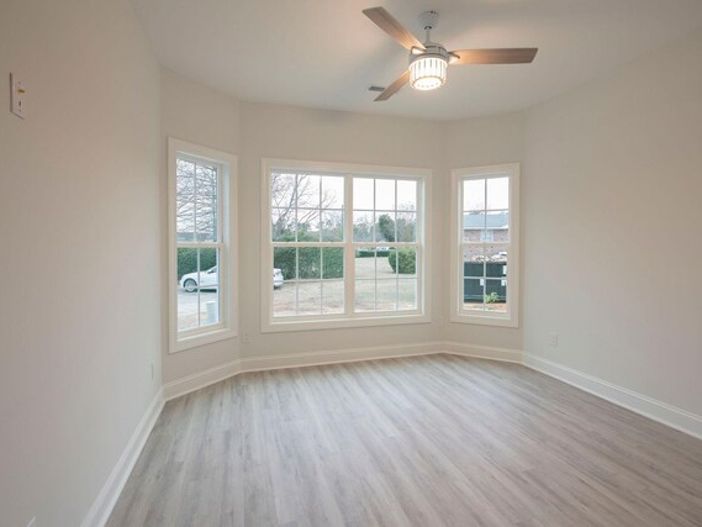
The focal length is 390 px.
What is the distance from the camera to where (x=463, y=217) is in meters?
4.74

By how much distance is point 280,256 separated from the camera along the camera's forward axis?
4.32 m

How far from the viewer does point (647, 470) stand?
226cm

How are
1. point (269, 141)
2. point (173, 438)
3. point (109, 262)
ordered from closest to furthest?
point (109, 262) < point (173, 438) < point (269, 141)

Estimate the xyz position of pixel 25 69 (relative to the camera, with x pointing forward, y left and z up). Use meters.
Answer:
(1.32, 1.09, 0.65)

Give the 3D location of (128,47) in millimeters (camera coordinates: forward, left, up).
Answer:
(2459, 1390, 1354)

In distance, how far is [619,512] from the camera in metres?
1.90

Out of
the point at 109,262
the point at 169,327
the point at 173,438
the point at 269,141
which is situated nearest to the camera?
the point at 109,262

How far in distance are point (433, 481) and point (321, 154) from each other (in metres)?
3.37

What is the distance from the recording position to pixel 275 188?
14.1ft

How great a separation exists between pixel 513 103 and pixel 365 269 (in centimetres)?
244

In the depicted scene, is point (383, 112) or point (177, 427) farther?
point (383, 112)

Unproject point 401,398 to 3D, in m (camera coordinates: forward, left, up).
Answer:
(3.41, -0.45, -1.19)

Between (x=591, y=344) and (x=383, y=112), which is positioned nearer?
(x=591, y=344)

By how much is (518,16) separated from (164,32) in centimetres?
248

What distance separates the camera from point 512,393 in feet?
11.5

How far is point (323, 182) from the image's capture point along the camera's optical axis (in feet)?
14.6

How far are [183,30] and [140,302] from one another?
6.39 feet

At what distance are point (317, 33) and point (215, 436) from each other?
2969 millimetres

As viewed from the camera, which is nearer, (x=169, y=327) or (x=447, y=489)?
(x=447, y=489)

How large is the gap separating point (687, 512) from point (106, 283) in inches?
126

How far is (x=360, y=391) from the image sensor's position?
356 cm

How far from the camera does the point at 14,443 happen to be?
1247mm
